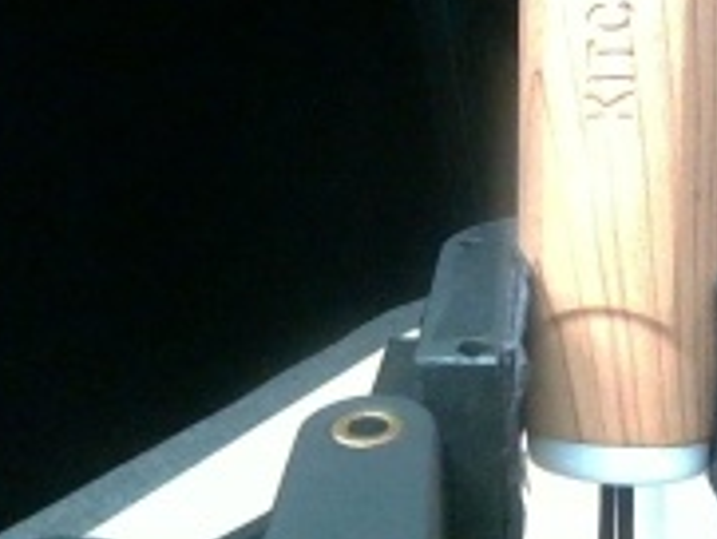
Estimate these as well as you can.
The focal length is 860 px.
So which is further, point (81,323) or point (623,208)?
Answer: Point (81,323).
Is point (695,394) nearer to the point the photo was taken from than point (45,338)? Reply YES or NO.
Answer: YES.
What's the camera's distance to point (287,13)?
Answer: 131 cm.
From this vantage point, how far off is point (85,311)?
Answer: 123 cm.
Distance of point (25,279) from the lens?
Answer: 118 cm.
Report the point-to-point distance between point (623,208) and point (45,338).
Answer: 121 cm.
